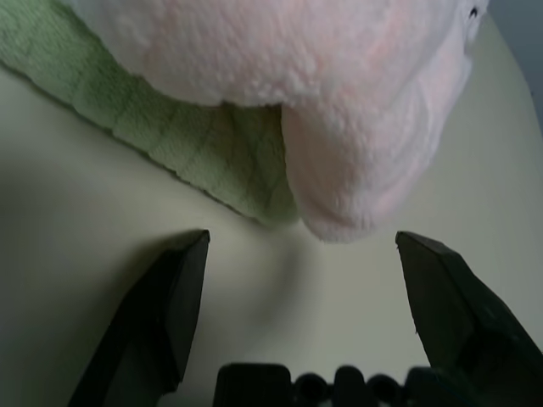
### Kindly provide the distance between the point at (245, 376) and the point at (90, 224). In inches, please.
2.7 inches.

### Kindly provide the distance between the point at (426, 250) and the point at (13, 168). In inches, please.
4.7 inches.

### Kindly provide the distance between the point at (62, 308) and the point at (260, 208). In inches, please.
3.0 inches.

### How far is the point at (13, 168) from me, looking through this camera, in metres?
0.092 metres.

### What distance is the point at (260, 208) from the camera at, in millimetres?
140 millimetres.

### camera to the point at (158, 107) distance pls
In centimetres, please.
10.7 centimetres.

